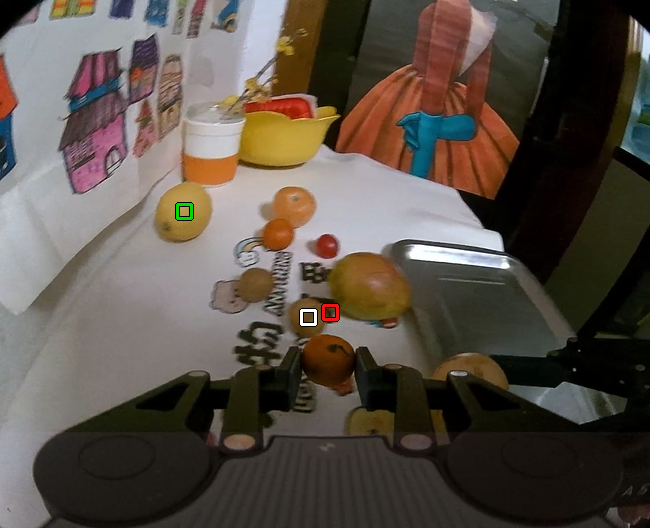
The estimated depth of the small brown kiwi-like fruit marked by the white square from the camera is two hundred nine millimetres.
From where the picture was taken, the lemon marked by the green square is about two hundred forty-nine millimetres away.
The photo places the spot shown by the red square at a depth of two hundred forty-five millimetres.
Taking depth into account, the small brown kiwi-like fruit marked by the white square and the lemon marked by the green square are one hundred fifty-three millimetres apart.
